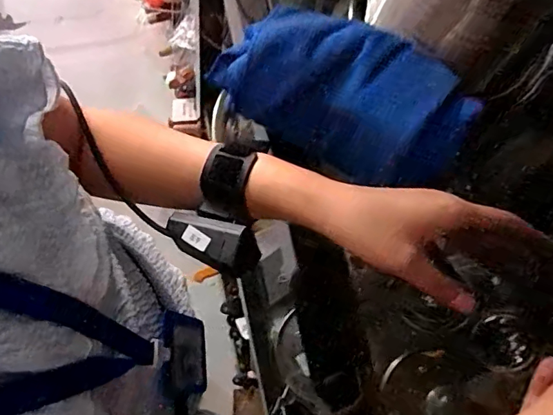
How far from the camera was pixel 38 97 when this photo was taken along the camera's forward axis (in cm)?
21.9

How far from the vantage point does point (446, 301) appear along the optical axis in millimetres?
327

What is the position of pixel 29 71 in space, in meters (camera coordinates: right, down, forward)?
(-0.111, -0.061, 0.207)

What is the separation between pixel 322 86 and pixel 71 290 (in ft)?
0.794

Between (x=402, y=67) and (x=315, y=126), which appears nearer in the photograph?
(x=402, y=67)

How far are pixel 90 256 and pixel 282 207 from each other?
134 millimetres

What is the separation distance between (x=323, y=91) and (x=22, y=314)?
271mm

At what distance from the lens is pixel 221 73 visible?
0.404 meters

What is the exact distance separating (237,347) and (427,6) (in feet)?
3.402

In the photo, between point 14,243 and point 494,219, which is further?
point 494,219

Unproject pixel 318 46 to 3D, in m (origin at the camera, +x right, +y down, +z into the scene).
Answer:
(0.027, -0.115, 0.364)

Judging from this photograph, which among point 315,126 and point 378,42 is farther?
point 315,126

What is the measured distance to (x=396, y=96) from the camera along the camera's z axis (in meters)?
0.376

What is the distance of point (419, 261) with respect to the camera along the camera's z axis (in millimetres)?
314

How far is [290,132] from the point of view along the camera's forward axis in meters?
0.417

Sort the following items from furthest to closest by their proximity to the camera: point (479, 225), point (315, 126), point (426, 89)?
point (315, 126) → point (426, 89) → point (479, 225)

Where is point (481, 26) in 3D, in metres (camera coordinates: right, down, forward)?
(0.181, -0.162, 0.478)

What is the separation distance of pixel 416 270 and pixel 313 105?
0.509 feet

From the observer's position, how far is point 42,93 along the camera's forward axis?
21.9cm

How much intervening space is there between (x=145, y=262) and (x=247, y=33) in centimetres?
21.2

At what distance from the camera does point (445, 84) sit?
363mm

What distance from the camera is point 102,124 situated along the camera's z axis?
370 mm

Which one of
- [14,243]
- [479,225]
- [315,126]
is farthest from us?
[315,126]
